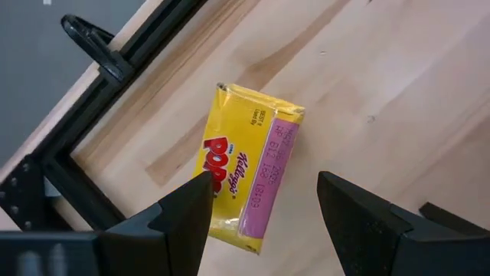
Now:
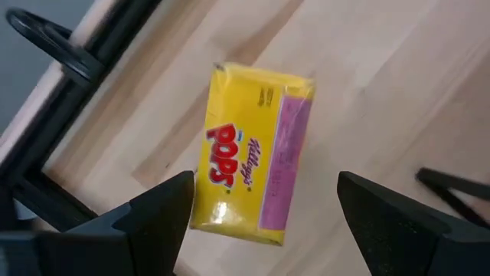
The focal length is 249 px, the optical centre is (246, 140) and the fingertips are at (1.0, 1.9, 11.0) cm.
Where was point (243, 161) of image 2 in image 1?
[231, 171]
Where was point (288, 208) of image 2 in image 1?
[267, 219]
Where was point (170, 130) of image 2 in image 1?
[184, 134]
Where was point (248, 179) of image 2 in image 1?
[234, 187]
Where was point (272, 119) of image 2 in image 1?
[261, 137]
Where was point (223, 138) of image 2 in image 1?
[216, 149]
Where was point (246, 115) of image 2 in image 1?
[238, 131]
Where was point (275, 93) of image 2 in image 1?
[266, 115]
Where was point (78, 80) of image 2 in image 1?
[111, 80]
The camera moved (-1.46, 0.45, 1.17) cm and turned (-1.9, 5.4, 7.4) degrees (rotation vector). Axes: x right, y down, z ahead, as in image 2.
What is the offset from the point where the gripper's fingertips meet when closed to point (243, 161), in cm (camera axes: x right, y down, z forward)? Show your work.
Same point in image 1: (231, 171)
Lens distortion: small
Without the rotation = (231, 171) rotated by (1.9, -5.4, -7.4) degrees = (211, 166)
Disparity in x = 211 - 243 = -32 px
Pixels from centre = 211 - 246 = -35 px
Depth = (focal length × move right - pixels from centre × move ahead) / disparity = (249 × (-1.46) - (-35) × 1.17) / (-32) = (-363.54 - (-40.95)) / (-32) = -322.59 / (-32) = 10.1 cm
Right of the camera = (x - centre x) × depth / focal length = (243 - 246) × 10.1 / 249 = -0.1 cm
Down from the camera = (y - centre y) × depth / focal length = (161 - 140) × 10.1 / 249 = 0.9 cm
Offset = (right, down, depth) - fingertips = (-0.1, 0.9, 10.1) - (1.0, 1.9, 11.0) = (-1.1, -1.0, -0.9) cm
Between the fingers? maybe
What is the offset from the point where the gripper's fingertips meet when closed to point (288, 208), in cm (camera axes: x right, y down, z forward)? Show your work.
Same point in image 1: (267, 219)
Lens distortion: small
Without the rotation = (267, 219) rotated by (1.9, -5.4, -7.4) degrees = (253, 208)
Disparity in x = 253 - 288 = -35 px
Pixels from centre = 253 - 246 = 7 px
Depth = (focal length × move right - pixels from centre × move ahead) / disparity = (249 × (-1.46) - 7 × 1.17) / (-35) = (-363.54 - 8.19) / (-35) = -371.73 / (-35) = 10.6 cm
Right of the camera = (x - centre x) × depth / focal length = (288 - 246) × 10.6 / 249 = 1.8 cm
Down from the camera = (y - centre y) × depth / focal length = (208 - 140) × 10.6 / 249 = 2.9 cm
Offset = (right, down, depth) - fingertips = (1.8, 2.9, 10.6) - (1.0, 1.9, 11.0) = (0.8, 1.0, -0.4) cm
Between the fingers? yes
